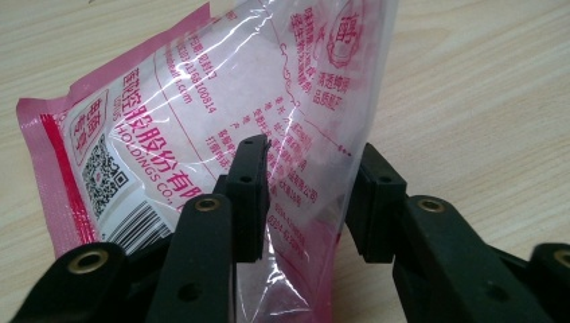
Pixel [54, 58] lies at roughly 180 millimeters from the camera.
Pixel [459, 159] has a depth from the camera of 121 millimeters.
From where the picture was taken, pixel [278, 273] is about 92 millimeters away.
